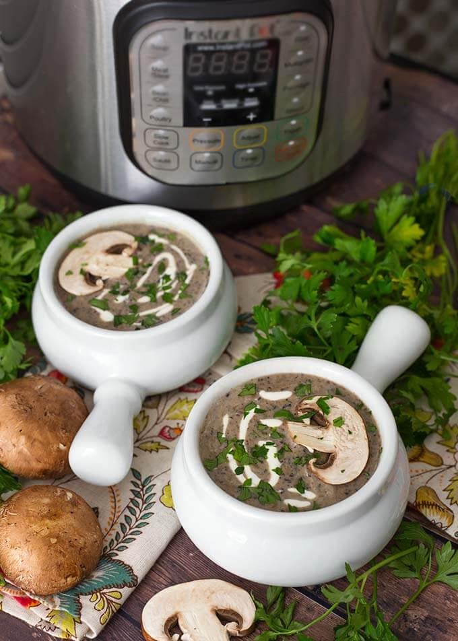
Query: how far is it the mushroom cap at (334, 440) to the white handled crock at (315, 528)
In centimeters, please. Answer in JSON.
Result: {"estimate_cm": 6.0}
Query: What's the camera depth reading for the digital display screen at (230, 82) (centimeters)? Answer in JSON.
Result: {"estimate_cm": 83.8}
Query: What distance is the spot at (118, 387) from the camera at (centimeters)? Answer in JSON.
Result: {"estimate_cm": 78.6}
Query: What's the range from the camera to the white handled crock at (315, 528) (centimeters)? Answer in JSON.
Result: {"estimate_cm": 68.9}
